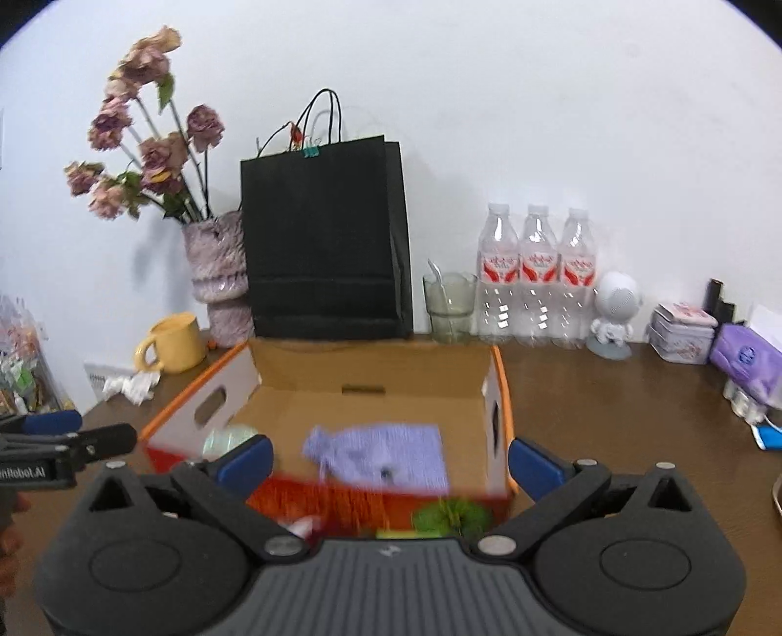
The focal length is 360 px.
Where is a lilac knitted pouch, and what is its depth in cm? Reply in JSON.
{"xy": [386, 453], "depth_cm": 34.3}
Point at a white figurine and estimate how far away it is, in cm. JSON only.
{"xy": [614, 313], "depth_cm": 49.6}
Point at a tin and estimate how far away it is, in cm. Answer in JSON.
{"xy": [682, 333], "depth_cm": 45.9}
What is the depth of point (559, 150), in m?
0.465
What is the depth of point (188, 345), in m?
0.562
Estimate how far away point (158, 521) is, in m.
0.054
